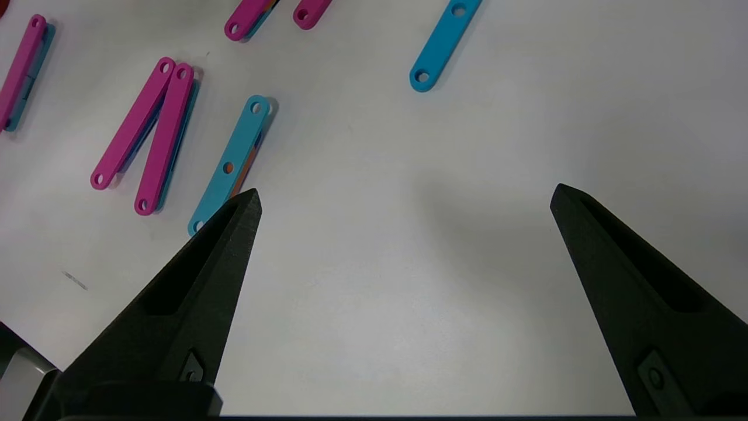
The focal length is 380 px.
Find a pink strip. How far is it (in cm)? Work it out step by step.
Location: (152, 94)
Edge pixels: (96, 188), (172, 60)
Span in the image = sqrt((172 - 96)^2 + (188 - 60)^2) = 149 px
Actual span ≈ 13.0 cm
Depth = focal length * actual span / span in the image = 380 * 13.0 / 149 = 33.2 cm
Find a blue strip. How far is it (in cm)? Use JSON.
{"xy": [442, 41], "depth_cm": 25.4}
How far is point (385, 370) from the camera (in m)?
0.25
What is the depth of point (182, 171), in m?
0.31
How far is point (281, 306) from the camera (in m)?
0.27
